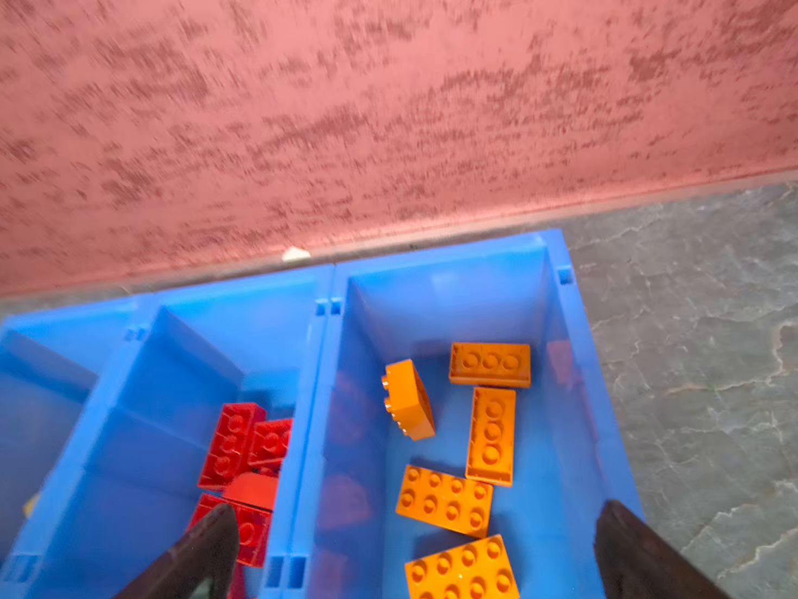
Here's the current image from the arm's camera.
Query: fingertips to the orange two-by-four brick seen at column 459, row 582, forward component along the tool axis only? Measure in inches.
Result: 3
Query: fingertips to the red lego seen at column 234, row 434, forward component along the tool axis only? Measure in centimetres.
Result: 17
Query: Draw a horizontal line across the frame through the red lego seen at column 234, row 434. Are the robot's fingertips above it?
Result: no
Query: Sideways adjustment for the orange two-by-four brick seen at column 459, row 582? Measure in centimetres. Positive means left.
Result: -3
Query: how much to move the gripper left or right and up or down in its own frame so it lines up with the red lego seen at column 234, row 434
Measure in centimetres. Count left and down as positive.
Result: +15, +13
